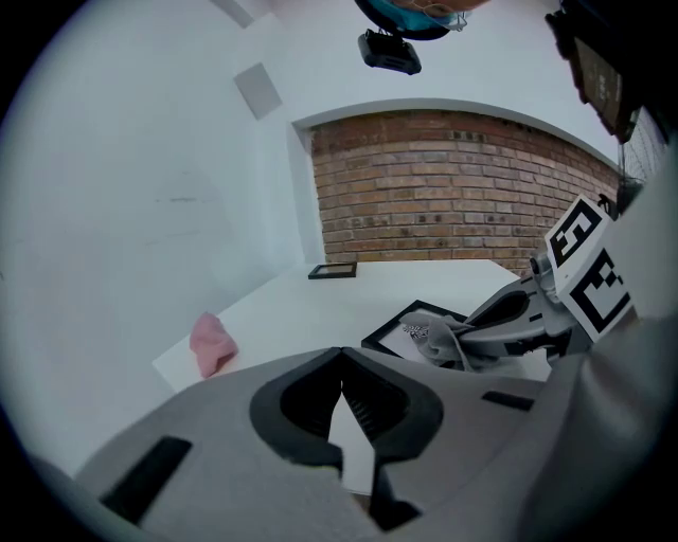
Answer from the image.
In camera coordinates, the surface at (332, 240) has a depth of 33.5 in.
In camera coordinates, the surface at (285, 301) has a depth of 14.8 in.
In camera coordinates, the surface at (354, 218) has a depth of 30.9 in.
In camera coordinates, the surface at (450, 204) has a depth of 25.3 in.
